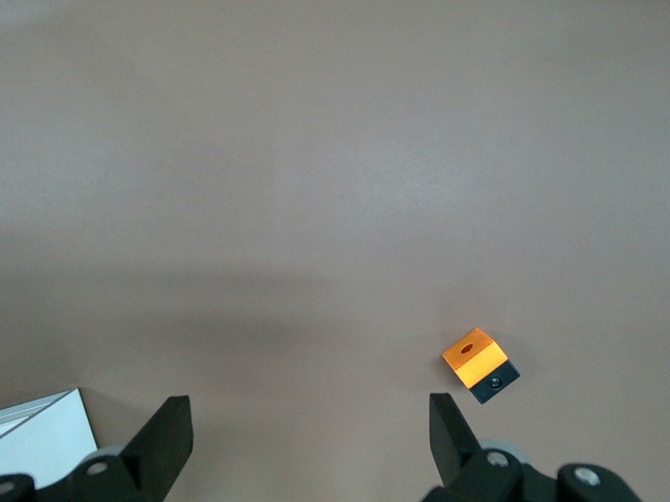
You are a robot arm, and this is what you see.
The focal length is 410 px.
Operator: Give the depth of pixel (207, 26) relative to the camera. (Unit: metres) Answer in JSON.
Robot: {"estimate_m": 0.60}
Operator: If I'm looking through this camera, how far away is pixel (275, 430)? (Unit: metres) Answer in JSON.
Robot: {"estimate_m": 0.65}
Operator: What's the camera depth reading for pixel (303, 76)? (Unit: metres) Answer in JSON.
Robot: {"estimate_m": 0.60}
Operator: Find the depth of pixel (555, 406). (Unit: metres) Answer in JSON.
Robot: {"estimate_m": 0.65}
Operator: Need depth of pixel (203, 41) from the camera. (Unit: metres) Answer in JSON.
Robot: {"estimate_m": 0.60}
